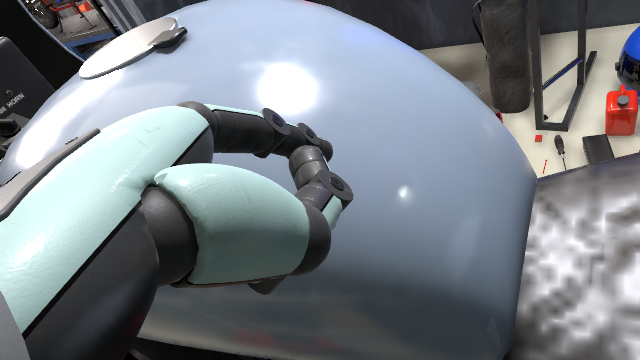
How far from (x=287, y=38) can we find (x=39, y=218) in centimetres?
32.2

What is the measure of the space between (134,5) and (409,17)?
1482mm

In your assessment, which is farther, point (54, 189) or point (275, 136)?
point (275, 136)

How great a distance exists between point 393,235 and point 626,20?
2259 millimetres

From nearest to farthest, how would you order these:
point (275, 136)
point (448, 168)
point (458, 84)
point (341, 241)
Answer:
1. point (275, 136)
2. point (341, 241)
3. point (448, 168)
4. point (458, 84)

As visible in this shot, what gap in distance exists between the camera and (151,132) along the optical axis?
0.090 meters

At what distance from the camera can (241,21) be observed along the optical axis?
1.238 ft

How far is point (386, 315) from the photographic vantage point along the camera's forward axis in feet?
0.949

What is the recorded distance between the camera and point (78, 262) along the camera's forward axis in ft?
0.191

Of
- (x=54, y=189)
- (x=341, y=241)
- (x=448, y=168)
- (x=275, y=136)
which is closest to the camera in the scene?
(x=54, y=189)

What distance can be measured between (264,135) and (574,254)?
310 mm

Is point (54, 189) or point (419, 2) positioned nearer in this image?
point (54, 189)

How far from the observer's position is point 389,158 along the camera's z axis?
0.986 ft

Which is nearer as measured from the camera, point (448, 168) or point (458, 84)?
point (448, 168)

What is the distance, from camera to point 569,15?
6.626ft

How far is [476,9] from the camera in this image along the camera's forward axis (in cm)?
217.4

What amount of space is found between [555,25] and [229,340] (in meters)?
2.304

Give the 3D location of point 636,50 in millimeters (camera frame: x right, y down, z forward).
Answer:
(1113, -455, 1508)

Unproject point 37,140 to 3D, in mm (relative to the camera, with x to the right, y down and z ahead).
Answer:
(-226, -32, 343)

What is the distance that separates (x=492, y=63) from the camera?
66.67 inches

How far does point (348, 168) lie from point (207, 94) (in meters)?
0.117

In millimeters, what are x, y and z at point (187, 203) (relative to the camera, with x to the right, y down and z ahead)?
(-24, 4, 77)

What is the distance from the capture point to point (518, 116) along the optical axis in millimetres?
1780
